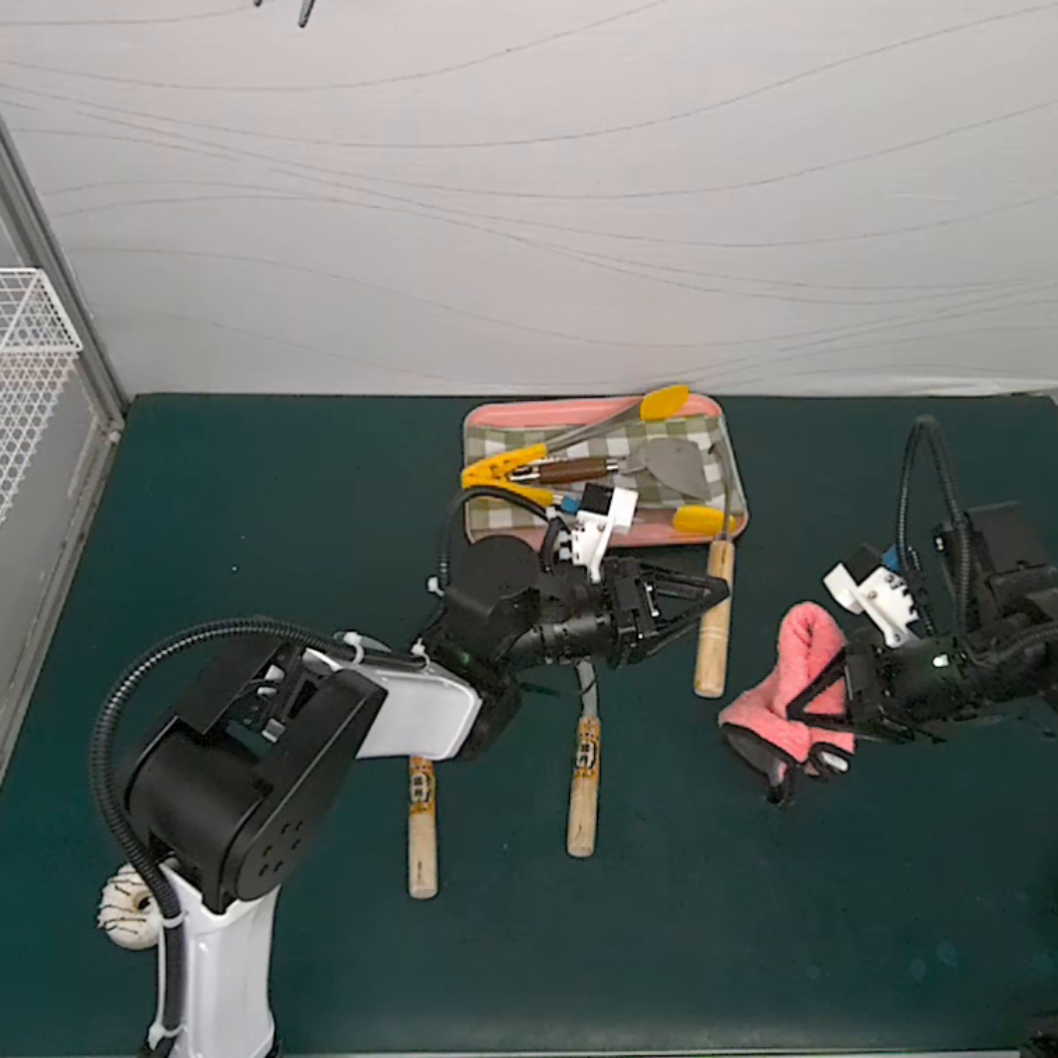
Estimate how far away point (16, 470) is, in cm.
73.2
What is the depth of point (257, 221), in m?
1.082
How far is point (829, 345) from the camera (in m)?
1.224
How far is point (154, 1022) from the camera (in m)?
0.593
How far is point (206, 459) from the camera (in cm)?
118.4
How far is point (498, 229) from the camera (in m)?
1.103
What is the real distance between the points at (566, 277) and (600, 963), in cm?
70.0
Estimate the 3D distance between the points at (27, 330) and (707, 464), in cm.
69.9
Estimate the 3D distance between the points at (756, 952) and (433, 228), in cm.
76.5
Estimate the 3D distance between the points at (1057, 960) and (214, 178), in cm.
104.7
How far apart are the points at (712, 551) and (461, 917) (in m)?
0.366
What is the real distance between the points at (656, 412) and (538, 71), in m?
0.416
